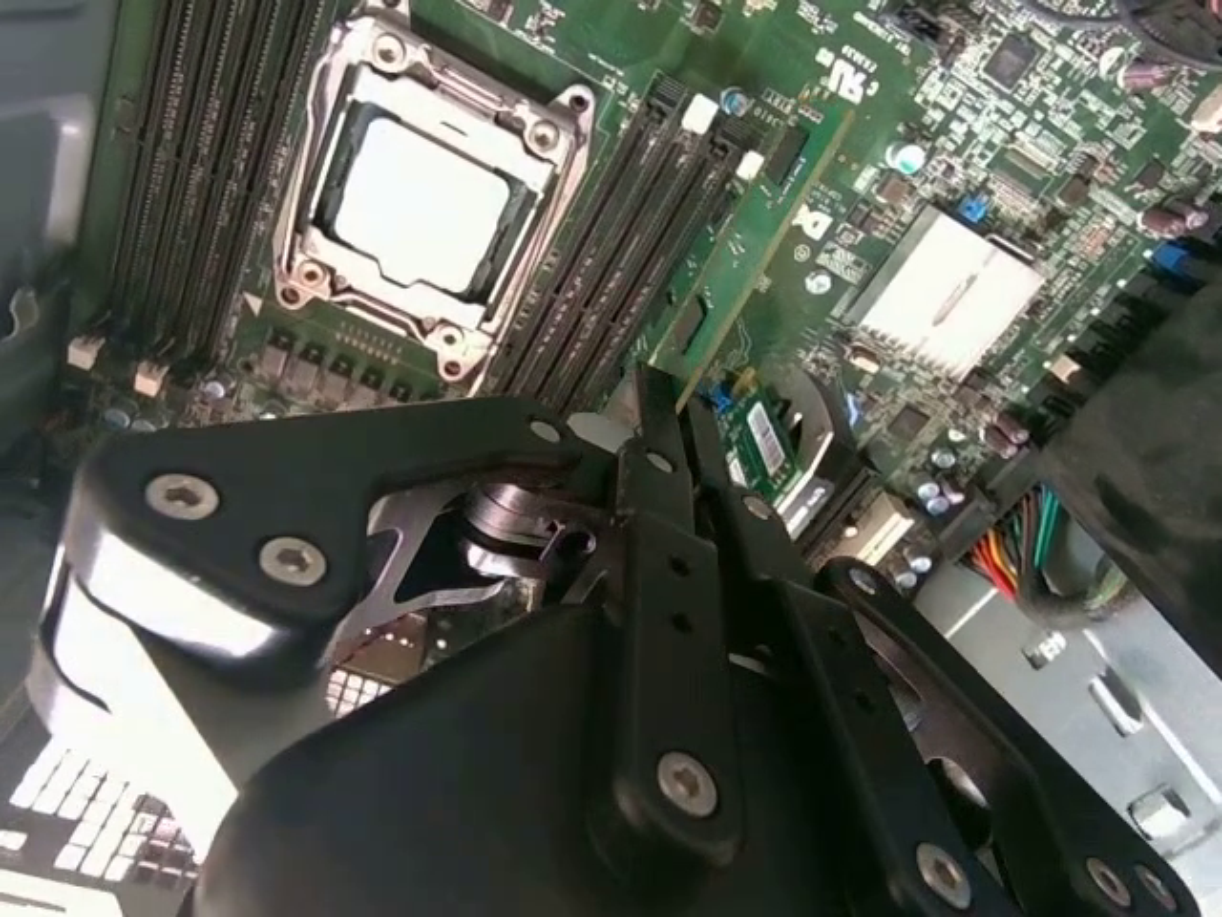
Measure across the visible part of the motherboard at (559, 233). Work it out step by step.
Actual size ≈ 32.8 cm
Endpoints: (94, 162), (1141, 322)
Size in pixels = √((1141 − 94)² + (322 − 162)²) = 1059 px
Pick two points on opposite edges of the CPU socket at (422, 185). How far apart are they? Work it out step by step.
Actual size ≈ 8.2 cm
Endpoints: (366, 317), (473, 68)
Size in pixels = √((473 − 366)² + (317 − 68)²) = 271 px
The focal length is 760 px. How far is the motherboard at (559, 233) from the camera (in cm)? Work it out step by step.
Distance = focal length × actual size / size in pixels = 760 × 32.8 / 1059 = 23.5 cm
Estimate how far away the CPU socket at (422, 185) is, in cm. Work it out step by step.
Distance = focal length × actual size / size in pixels = 760 × 8.2 / 271 = 23.0 cm
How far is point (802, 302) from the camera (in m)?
0.249
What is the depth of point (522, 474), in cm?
11.0
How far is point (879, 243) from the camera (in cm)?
23.9
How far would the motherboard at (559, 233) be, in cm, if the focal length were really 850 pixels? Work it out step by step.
Distance = focal length × actual size / size in pixels = 850 × 32.8 / 1059 = 26.3 cm
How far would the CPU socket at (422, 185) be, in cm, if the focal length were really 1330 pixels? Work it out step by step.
Distance = focal length × actual size / size in pixels = 1330 × 8.2 / 271 = 40.2 cm
